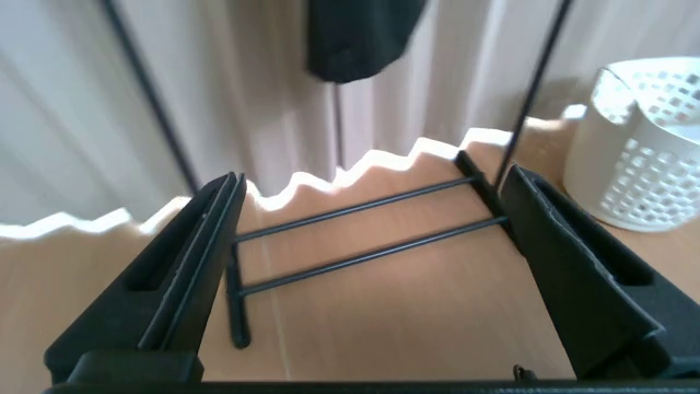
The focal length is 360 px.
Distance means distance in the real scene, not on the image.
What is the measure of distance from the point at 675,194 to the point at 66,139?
141.5 cm

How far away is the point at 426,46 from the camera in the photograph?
3.035ft

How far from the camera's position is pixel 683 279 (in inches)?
34.47

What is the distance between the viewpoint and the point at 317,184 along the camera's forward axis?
3.712ft

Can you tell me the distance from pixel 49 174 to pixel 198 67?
1.621 feet

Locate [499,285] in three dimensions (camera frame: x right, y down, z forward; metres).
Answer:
(0.383, 0.218, 0.886)

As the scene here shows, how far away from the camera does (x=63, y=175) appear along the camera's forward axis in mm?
918

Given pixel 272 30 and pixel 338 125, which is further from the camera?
pixel 338 125

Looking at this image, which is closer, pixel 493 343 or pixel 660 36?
pixel 493 343

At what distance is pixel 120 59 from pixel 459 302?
0.921 m

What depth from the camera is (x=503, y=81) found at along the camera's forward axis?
1.110 m

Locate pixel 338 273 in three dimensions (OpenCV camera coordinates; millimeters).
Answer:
(-16, 196, 928)

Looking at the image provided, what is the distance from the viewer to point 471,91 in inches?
40.73

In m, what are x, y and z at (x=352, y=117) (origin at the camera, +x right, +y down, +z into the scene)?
(0.022, -0.218, 0.986)

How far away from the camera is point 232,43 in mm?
762

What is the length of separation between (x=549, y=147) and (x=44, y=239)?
1626 mm

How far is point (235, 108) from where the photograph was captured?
2.885ft

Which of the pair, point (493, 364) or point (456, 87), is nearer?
point (493, 364)

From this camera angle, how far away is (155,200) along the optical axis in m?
1.027

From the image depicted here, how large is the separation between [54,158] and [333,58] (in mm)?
854

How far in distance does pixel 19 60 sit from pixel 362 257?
32.62 inches
